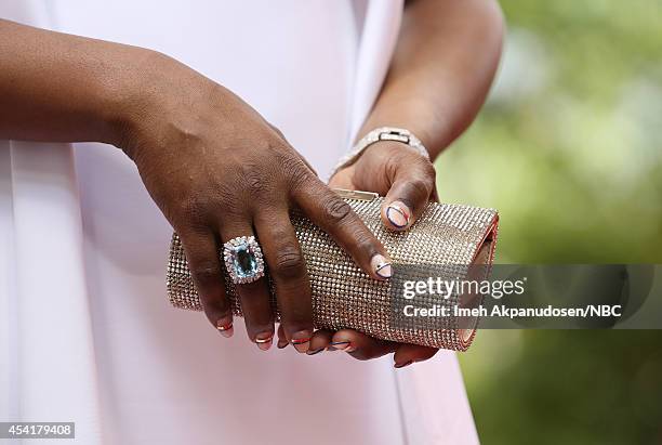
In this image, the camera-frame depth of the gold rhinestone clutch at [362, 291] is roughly 800 mm.
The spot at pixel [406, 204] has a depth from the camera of 816 mm.
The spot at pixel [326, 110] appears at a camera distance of 975 mm.
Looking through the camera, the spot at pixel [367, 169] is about 922 mm away.
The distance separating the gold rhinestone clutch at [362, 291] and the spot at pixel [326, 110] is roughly 213 mm.
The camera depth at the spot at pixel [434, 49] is 1052 mm.
